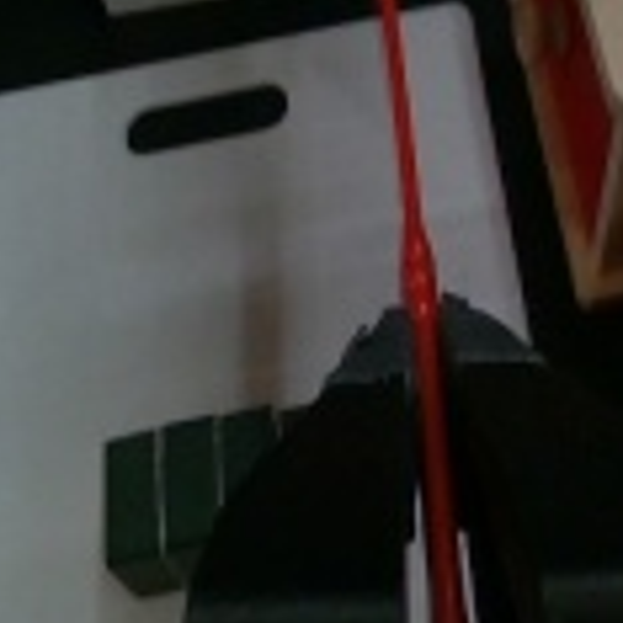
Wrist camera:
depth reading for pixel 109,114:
38.7 centimeters.
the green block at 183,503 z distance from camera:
28.5 centimeters.
